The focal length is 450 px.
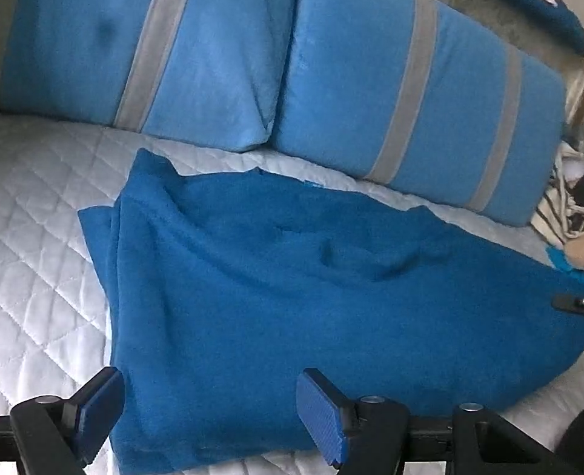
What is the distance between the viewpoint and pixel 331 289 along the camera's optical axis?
37.2 cm

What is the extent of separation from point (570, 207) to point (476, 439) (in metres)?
0.890

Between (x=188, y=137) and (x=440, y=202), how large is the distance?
0.433 metres

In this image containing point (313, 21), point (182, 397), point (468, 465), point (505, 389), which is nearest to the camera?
point (468, 465)

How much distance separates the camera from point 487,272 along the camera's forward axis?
1.773 ft

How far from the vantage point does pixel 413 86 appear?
0.646 metres

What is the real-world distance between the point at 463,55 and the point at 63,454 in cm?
75.7

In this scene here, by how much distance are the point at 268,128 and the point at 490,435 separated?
56.1cm

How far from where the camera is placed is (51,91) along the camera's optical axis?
47.2 centimetres

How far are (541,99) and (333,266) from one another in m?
0.623

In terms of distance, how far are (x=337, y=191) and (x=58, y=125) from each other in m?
0.356

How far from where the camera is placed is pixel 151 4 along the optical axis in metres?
0.476

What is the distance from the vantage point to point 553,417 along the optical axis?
41.0 centimetres

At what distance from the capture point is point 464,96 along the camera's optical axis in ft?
2.229

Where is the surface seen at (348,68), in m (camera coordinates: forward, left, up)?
(0.612, -0.087, 0.240)

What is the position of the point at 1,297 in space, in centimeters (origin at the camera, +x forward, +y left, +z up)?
(27.5, 20.8, -4.1)

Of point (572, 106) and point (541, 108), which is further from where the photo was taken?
point (572, 106)

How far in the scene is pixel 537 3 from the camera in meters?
0.701

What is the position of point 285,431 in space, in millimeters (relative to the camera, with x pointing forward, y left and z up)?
(242, 1, -110)

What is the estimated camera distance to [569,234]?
79.8 cm

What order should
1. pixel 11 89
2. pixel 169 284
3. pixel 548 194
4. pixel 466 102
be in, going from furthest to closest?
pixel 548 194, pixel 466 102, pixel 11 89, pixel 169 284

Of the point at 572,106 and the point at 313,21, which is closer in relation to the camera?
the point at 313,21

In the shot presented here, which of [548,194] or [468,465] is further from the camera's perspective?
[548,194]
